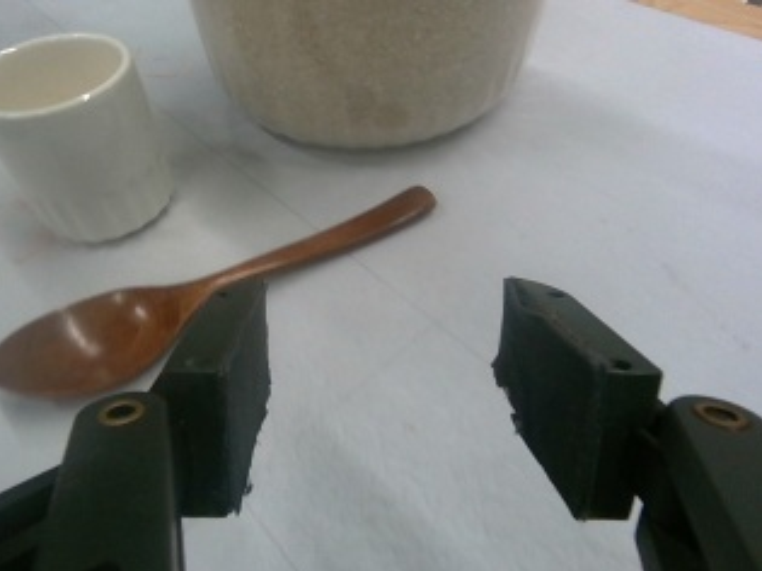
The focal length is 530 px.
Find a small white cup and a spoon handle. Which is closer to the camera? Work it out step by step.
Small white cup: pixel (73, 114), depth ≈ 18.8 cm
Spoon handle: pixel (407, 206), depth ≈ 23.4 cm
Depths: 18.8 < 23.4
Closer: small white cup
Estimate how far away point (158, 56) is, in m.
0.35
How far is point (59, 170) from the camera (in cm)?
20.1
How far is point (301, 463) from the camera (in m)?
0.17
